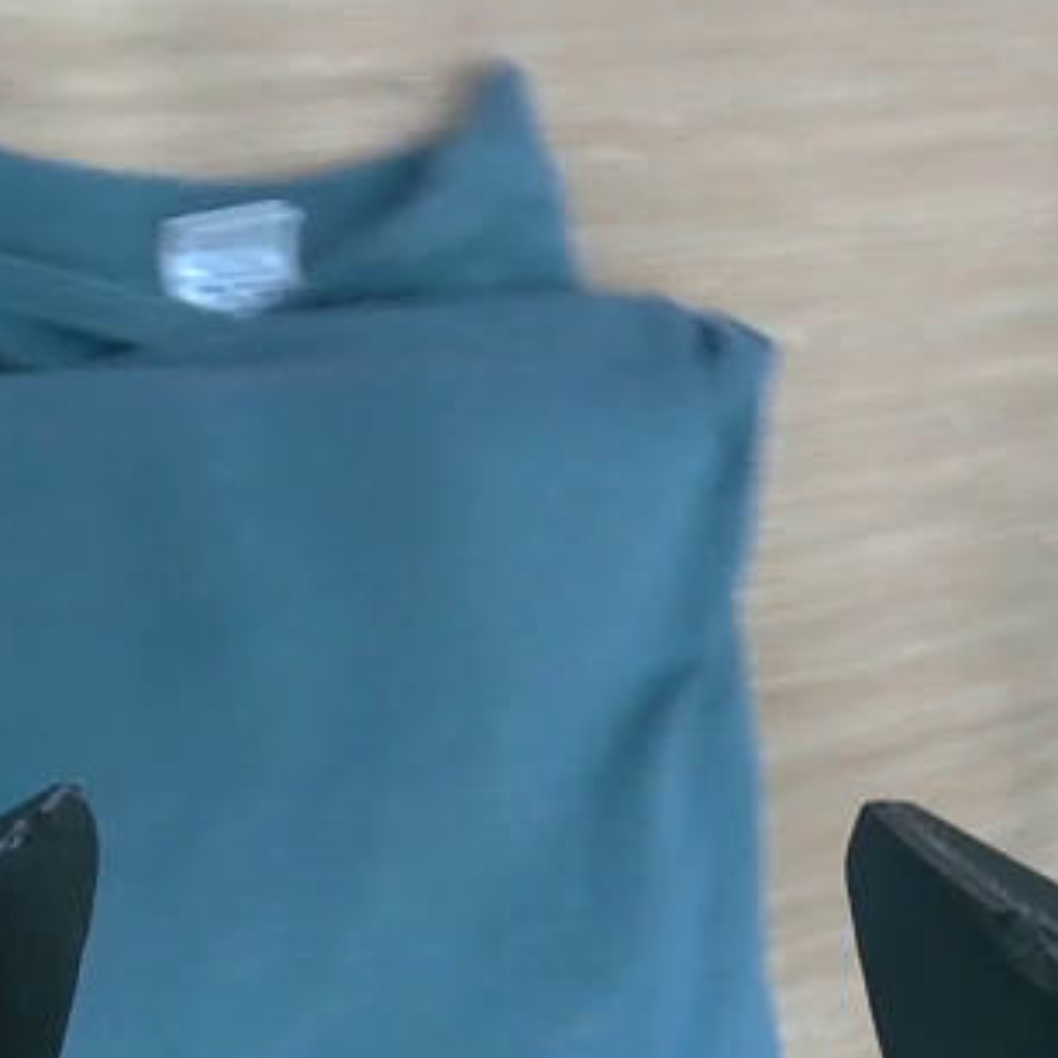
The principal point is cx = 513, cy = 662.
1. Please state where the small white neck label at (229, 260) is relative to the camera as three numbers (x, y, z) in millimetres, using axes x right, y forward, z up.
-60, 284, 84
